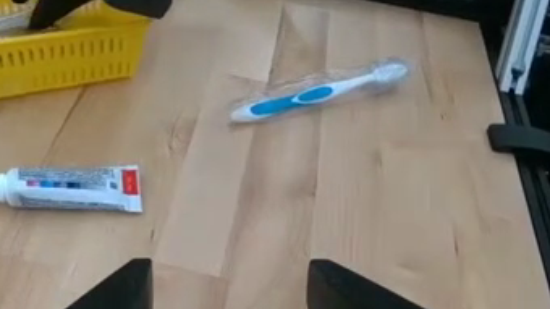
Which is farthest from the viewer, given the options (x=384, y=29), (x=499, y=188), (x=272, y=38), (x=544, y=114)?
(x=544, y=114)

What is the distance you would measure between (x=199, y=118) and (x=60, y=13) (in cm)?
12.9

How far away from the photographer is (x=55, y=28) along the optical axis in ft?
1.370

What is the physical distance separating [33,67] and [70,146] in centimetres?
6.2

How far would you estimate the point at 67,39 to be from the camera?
1.134 feet

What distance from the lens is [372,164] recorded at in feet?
1.295

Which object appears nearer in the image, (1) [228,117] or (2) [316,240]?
(2) [316,240]

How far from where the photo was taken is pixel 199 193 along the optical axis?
34.2cm

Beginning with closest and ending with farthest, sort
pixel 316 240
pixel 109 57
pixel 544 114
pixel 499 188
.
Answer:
pixel 316 240 < pixel 109 57 < pixel 499 188 < pixel 544 114

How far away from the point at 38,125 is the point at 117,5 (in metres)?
0.102

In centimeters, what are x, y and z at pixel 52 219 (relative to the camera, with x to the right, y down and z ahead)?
(-13.6, 3.9, 30.2)

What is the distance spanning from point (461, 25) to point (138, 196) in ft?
1.280

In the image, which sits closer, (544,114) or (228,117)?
(228,117)

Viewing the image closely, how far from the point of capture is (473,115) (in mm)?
460

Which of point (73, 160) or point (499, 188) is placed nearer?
point (73, 160)

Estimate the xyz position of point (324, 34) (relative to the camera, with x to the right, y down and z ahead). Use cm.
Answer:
(4.2, -10.9, 50.3)

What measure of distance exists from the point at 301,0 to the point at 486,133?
21.6 centimetres

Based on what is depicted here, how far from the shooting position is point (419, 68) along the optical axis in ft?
1.618

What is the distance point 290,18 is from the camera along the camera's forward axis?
1.683ft

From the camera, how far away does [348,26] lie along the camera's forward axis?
0.522m

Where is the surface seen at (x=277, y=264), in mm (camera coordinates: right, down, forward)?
(1, 66, 316)

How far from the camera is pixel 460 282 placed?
337 mm

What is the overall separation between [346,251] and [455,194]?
10.3cm
